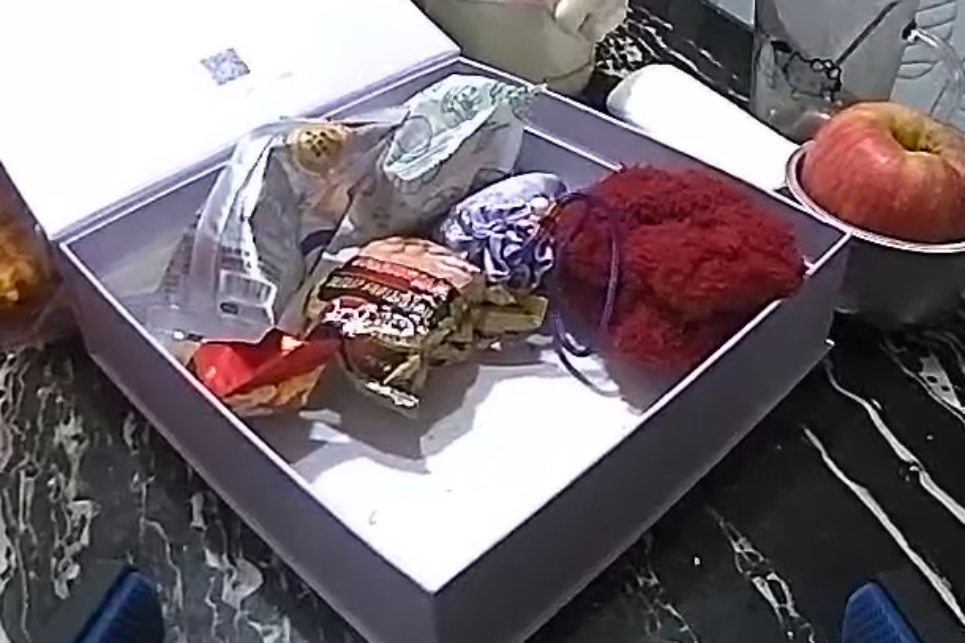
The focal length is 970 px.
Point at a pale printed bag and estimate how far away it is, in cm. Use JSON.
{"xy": [460, 149], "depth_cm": 40.4}
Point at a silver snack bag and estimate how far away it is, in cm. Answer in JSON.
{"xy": [262, 220], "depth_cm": 34.6}
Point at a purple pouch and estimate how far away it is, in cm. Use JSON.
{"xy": [507, 236], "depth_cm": 37.4}
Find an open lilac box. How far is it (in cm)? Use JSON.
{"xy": [484, 567], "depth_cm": 25.1}
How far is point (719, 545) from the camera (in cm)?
31.7
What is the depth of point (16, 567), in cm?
30.7
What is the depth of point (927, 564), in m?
0.306
